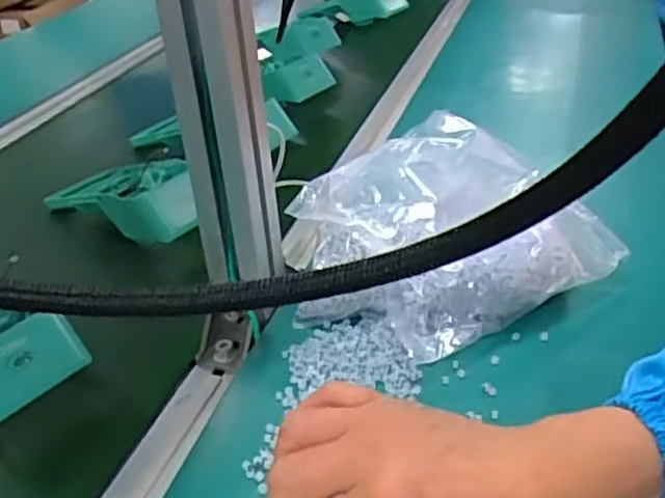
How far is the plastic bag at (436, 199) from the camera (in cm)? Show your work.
Edge pixels: (287, 209), (627, 255)
Actual size ≈ 25.9 cm
Size in pixels = √((627 - 287)² + (255 - 209)²) = 343 px
Focal length ≈ 710 px
Depth = focal length · actual size / size in pixels = 710 · 25.9 / 343 = 53.6 cm
